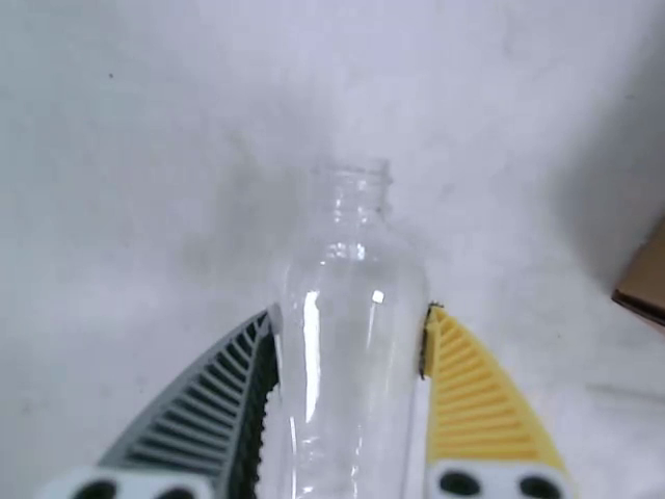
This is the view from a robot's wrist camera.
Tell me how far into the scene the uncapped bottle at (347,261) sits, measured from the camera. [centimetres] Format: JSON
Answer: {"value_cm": 13.4}
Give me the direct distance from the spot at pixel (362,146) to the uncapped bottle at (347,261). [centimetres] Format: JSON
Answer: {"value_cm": 3.5}
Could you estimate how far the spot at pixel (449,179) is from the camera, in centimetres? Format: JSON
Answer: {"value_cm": 14.1}
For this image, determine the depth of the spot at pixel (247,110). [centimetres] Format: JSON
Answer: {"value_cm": 13.6}
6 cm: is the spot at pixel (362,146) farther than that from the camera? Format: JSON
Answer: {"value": true}
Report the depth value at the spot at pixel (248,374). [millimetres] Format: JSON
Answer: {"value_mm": 101}
